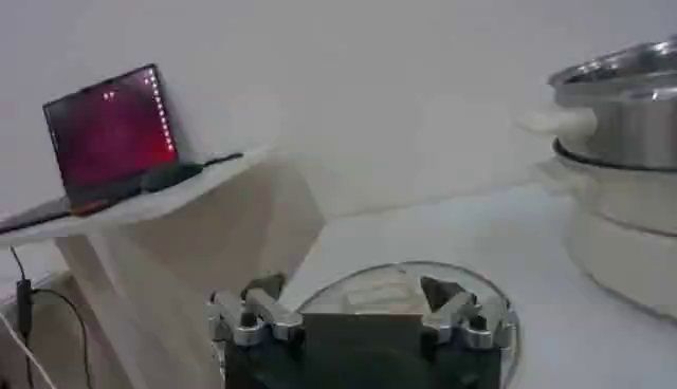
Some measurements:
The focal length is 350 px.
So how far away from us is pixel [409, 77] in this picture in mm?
693 mm.
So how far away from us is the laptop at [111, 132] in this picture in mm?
909 mm.
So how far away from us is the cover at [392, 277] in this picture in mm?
517 mm.
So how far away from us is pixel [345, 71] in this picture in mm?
726 mm.
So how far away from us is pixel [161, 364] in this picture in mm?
1106 mm.
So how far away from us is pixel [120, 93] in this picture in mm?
881 mm.
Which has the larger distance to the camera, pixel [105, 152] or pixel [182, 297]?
Pixel [182, 297].
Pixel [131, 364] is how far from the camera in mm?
1006 mm.
